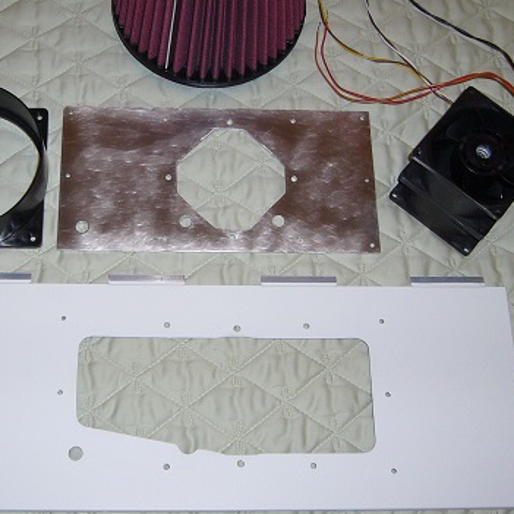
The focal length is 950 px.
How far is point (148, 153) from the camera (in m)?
0.769
